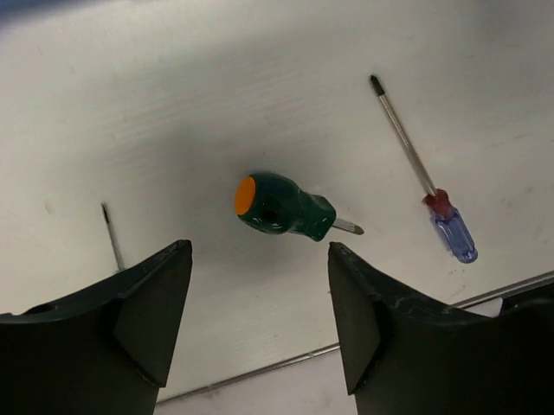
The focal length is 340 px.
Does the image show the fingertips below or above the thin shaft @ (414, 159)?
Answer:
below
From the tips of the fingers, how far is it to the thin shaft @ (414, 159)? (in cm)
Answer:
13.2cm
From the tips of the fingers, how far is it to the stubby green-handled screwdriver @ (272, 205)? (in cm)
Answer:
3.9cm
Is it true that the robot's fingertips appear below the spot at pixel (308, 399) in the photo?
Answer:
no
